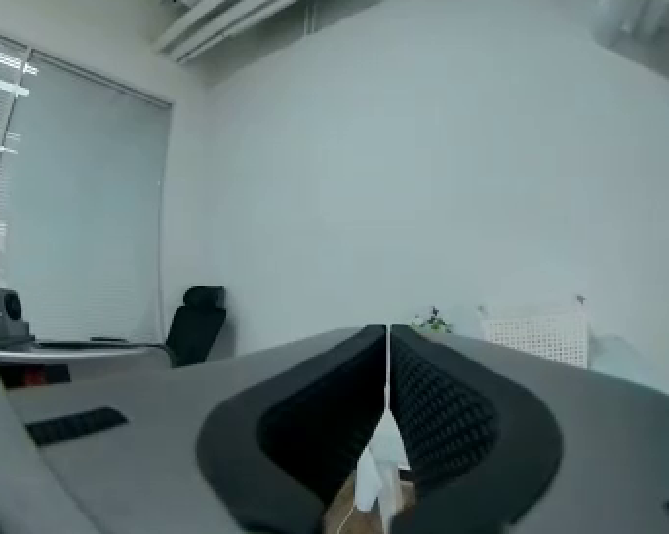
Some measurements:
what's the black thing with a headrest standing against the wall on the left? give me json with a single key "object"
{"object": "office chair"}
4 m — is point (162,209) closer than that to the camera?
Yes
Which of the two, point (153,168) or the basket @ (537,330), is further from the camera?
Point (153,168)
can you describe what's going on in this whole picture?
it's a wide-angle view of a plain, pale-walled room, seen past a gripper with two dark textured fingers close together in the foreground. on the left there's a window with blinds down, a desk and a black office chair, and some pipes run along the ceiling. on the right, a white item full of small holes sits near the wall with a bit of greenery beside it.
